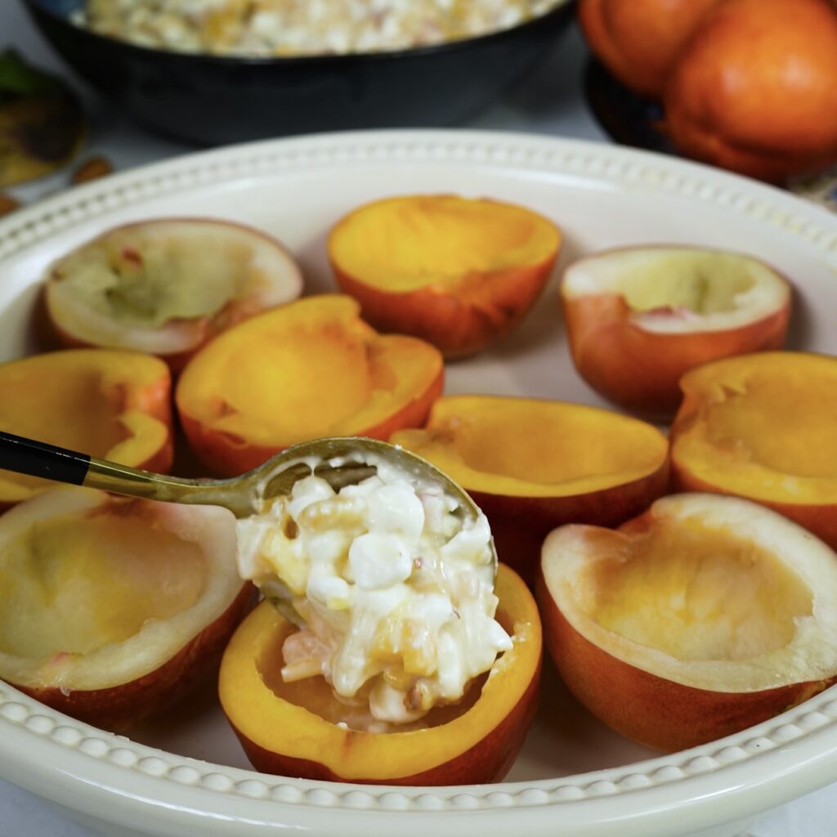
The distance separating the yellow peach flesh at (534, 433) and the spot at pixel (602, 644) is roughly 0.086 m.
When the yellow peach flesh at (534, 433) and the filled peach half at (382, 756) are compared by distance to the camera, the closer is the filled peach half.
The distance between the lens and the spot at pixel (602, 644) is 0.361 m.
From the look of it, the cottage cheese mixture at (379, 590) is 0.342 m from the camera.
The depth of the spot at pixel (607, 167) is 0.516 m.
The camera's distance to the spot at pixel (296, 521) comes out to 0.355 m.
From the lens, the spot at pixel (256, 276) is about 0.484 m away.
